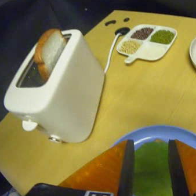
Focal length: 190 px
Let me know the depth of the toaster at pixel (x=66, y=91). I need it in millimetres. 323mm
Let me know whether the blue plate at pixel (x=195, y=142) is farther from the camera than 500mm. no
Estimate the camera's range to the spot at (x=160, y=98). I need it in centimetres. 40.1cm
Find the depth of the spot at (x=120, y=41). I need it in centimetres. 58.2cm
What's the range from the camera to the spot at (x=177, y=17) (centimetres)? 56.3cm
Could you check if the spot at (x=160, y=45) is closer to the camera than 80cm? yes
